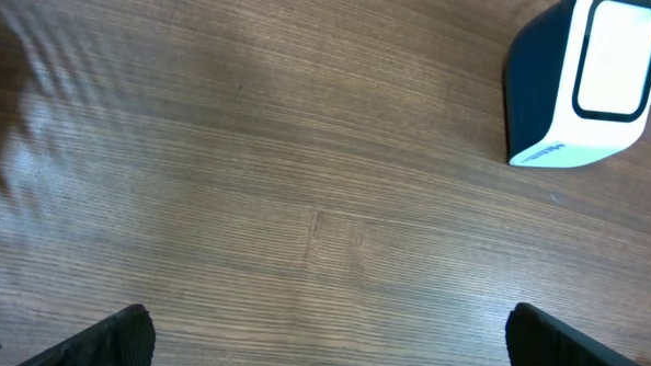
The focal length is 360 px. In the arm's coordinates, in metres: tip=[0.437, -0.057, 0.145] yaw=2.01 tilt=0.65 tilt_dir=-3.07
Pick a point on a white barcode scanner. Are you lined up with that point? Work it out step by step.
White barcode scanner: pixel (585, 55)
Spot straight below the gripper: (270, 279)
Error right in the picture ≈ 0.203 m
Error up in the picture ≈ 0.155 m
Picture right, in the arm's axes = (cos(yaw), sin(yaw)) = (cos(2.01), sin(2.01)) = (-0.425, 0.905)
Picture up, in the arm's axes = (-sin(yaw), cos(yaw)) = (-0.905, -0.425)
Move = error right · picture right + error up · picture up = 0.203 · (-0.425, 0.905) + 0.155 · (-0.905, -0.425) = (-0.227, 0.118) m
Goal = tip + move = (0.437, -0.057) + (-0.227, 0.118) = (0.210, 0.061) m
Distance to move = √((-0.227)² + 0.118²) = 0.256 m
Lined up (within 0.02 m)? 0.256 ≥ 0.02, so no
